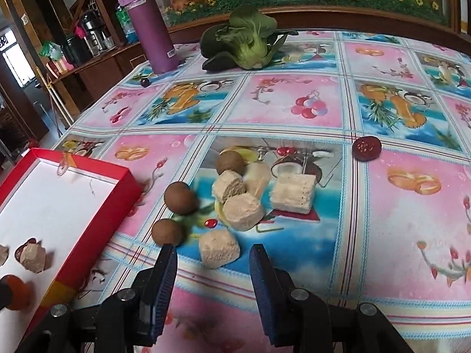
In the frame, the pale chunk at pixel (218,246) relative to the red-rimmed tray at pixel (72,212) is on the right.
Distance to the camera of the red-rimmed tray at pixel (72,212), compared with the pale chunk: farther.
